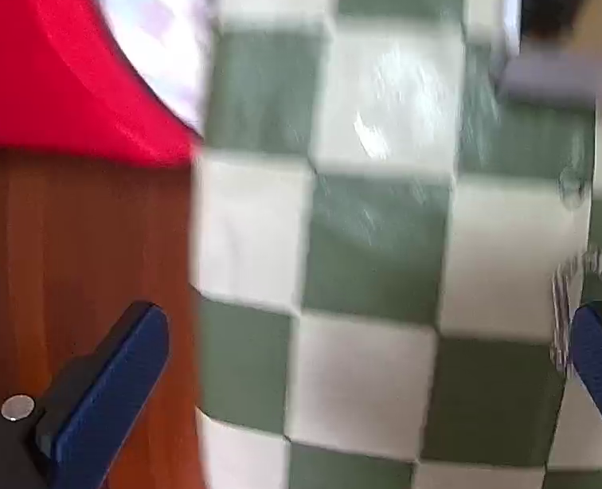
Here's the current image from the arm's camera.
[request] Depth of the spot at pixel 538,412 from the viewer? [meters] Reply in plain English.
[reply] It's about 0.236 metres away.
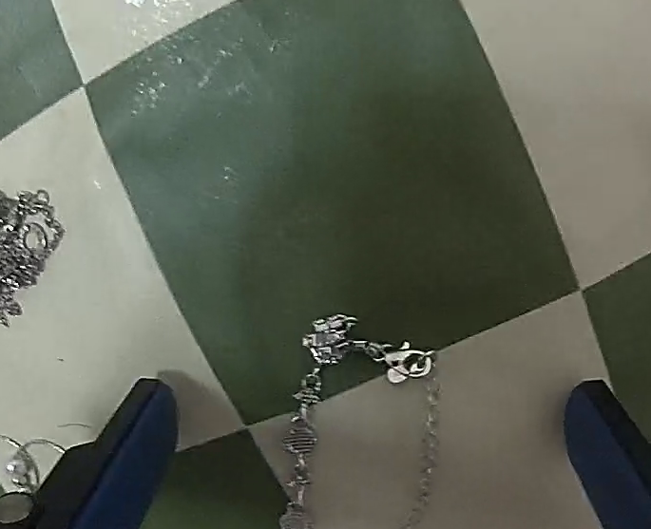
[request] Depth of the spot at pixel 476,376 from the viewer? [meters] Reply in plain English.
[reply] It's about 0.117 metres away.
